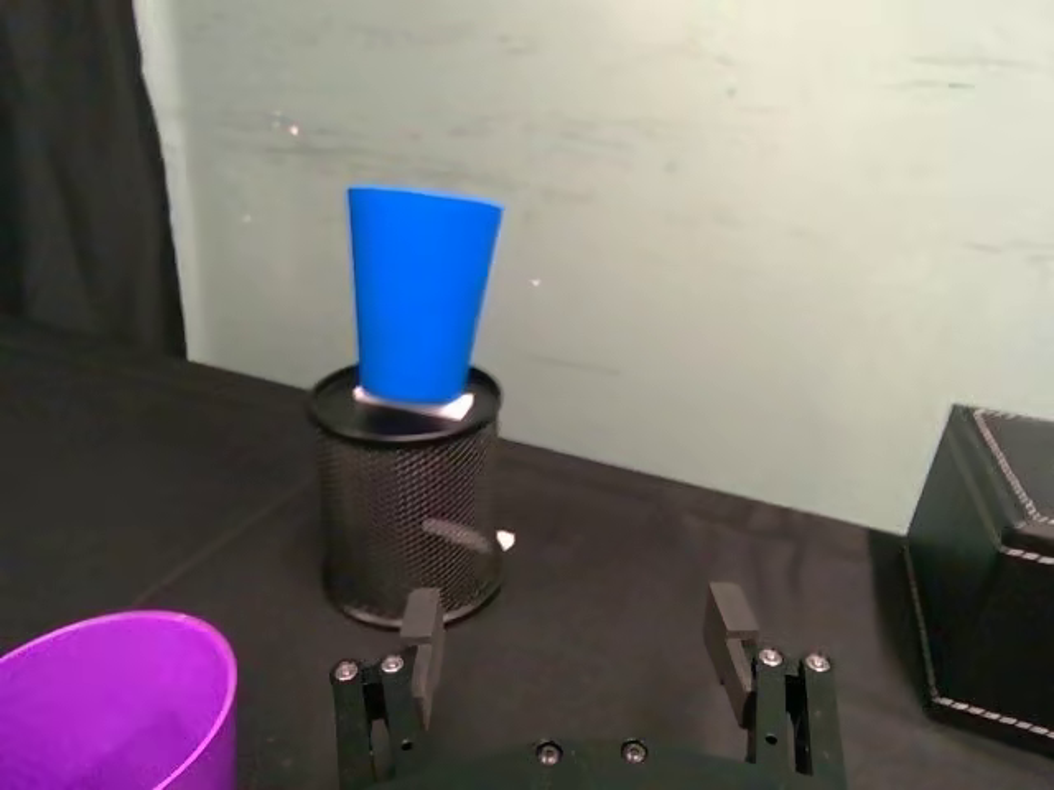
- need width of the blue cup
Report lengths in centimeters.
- That'd be about 5.0 centimetres.
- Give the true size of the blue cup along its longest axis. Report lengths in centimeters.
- It comes to about 8.2 centimetres.
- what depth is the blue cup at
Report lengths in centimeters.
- Maybe 24.5 centimetres.
